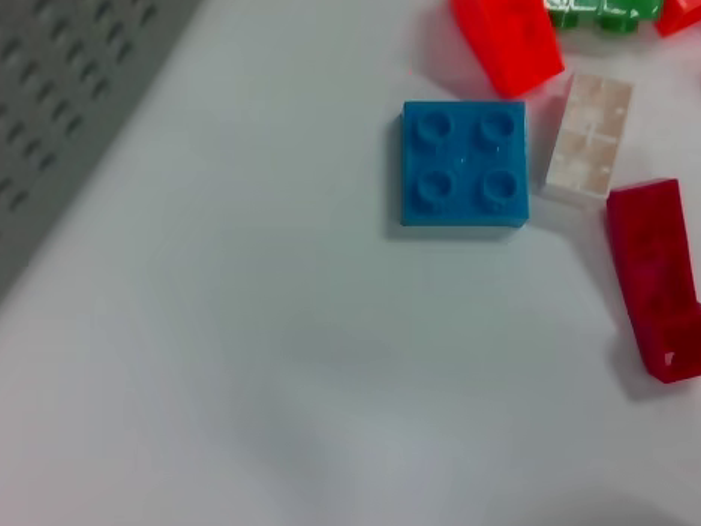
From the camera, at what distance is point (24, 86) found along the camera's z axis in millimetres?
170

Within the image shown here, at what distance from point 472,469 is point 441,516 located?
0.014 meters

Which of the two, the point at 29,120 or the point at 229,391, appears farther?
the point at 229,391

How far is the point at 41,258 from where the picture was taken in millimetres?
233

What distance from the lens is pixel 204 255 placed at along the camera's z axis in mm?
235

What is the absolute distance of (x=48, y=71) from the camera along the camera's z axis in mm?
175

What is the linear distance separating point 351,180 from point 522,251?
0.157 feet

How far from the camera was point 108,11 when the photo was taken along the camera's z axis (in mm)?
185

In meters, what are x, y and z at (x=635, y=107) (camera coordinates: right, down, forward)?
(0.076, -0.042, 0.247)

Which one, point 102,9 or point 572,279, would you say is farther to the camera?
point 572,279

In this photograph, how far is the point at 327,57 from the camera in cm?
24.7

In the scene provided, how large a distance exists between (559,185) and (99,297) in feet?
0.397

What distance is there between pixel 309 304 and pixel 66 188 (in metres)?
0.067

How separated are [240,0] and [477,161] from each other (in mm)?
79

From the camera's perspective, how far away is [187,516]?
0.223m

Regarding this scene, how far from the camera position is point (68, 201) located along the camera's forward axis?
0.737 ft

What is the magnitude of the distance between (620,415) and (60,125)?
0.150m

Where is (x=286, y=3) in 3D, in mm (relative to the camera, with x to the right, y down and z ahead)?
(-17, -71, 249)

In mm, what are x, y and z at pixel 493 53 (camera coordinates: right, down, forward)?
(36, -54, 235)

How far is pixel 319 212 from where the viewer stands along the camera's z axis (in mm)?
238

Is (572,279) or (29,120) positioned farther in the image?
(572,279)
